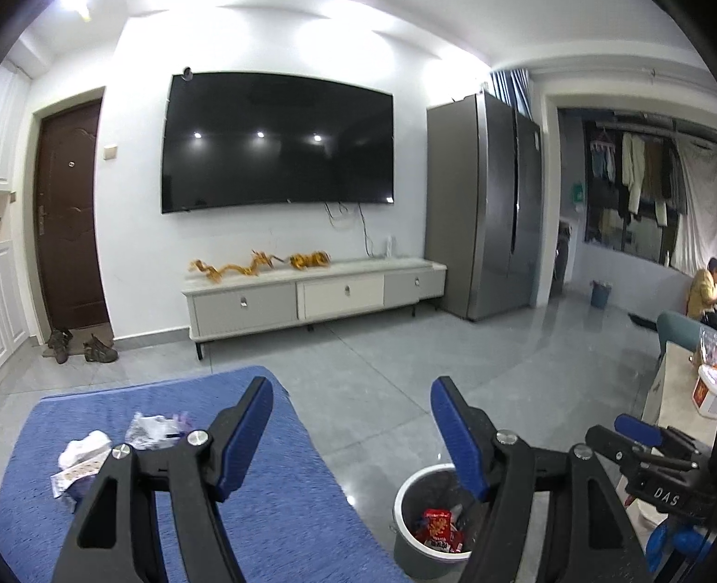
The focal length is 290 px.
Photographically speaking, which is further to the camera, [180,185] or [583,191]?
[583,191]

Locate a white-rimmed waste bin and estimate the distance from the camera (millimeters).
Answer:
[405, 493], 471 millimeters

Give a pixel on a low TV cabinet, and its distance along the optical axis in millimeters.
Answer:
[311,298], 1668 millimeters

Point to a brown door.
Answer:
(71, 215)

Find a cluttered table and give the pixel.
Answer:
(673, 391)

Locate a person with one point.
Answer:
[705,289]

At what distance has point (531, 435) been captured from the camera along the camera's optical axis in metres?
0.89

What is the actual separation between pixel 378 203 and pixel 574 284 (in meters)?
3.03

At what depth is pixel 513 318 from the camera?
217.0cm

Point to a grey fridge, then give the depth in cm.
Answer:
(486,200), 175.3 cm

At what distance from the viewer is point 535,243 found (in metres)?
2.22

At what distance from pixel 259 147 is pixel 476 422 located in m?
1.77

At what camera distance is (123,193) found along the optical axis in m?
1.18

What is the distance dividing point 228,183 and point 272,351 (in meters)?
1.01

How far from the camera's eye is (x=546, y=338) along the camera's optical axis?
1.78m

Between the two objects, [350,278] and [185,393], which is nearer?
[185,393]

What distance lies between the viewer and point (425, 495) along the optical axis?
0.54 metres

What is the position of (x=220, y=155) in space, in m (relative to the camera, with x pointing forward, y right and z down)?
(1.376, -0.784, -0.792)

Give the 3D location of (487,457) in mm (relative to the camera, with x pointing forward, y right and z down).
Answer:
(71, 40, 51)

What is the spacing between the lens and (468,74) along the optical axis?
7.131ft

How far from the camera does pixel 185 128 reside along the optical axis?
121.3 cm

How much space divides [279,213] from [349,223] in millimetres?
511
